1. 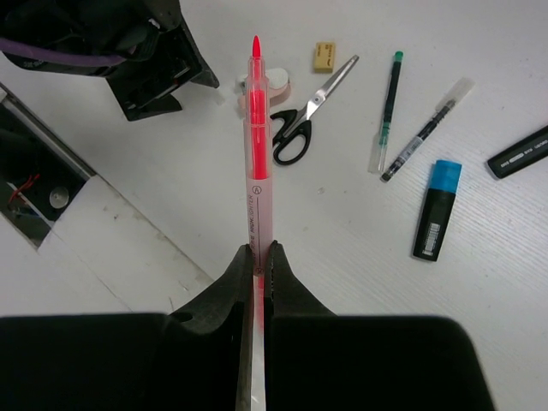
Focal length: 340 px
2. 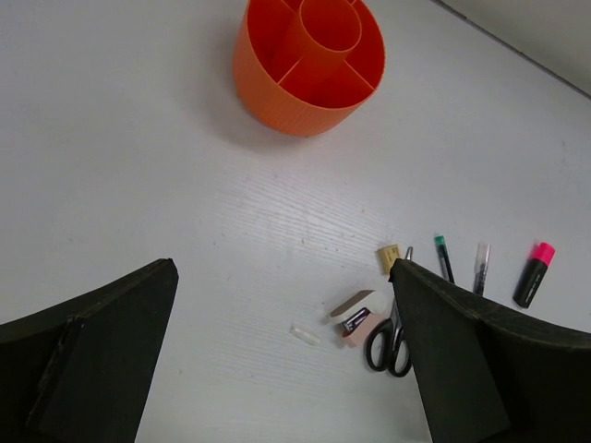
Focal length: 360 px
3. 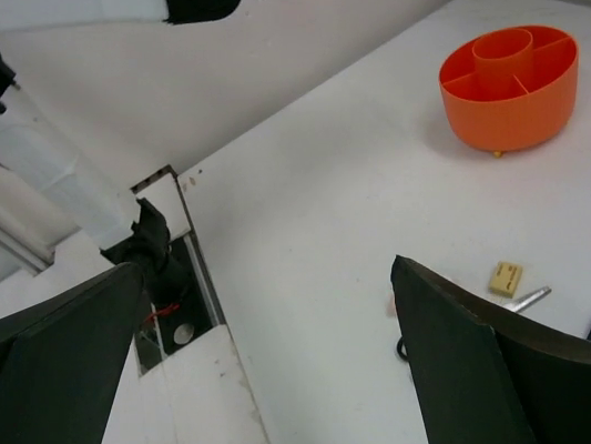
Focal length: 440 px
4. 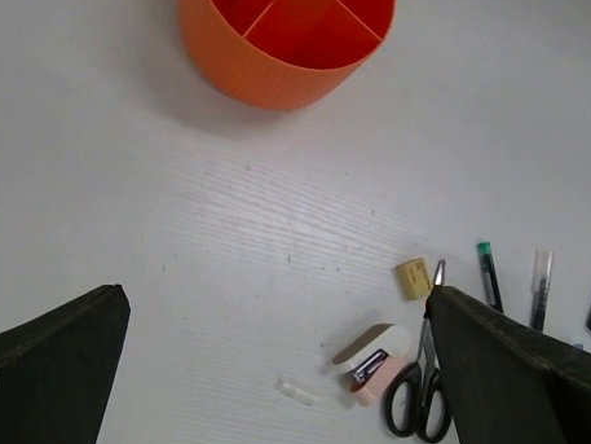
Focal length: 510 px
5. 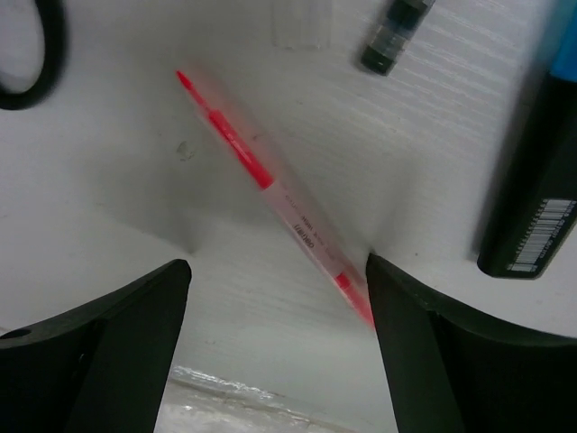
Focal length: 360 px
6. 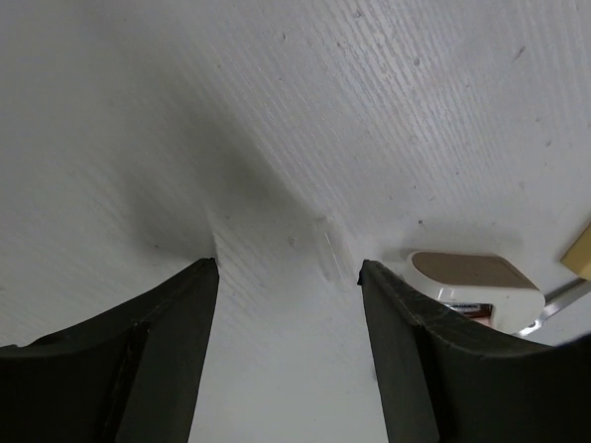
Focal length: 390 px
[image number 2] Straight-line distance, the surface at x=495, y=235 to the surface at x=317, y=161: 289 millimetres.
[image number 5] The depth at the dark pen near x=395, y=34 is 96 millimetres.
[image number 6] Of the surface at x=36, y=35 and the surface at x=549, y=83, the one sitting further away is the surface at x=549, y=83.
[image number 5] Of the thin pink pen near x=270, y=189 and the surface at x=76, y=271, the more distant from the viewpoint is the surface at x=76, y=271.
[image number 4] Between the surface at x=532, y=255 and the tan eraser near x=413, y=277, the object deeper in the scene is the surface at x=532, y=255.
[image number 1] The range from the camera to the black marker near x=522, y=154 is 335 millimetres.
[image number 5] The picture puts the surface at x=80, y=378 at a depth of 72 millimetres.
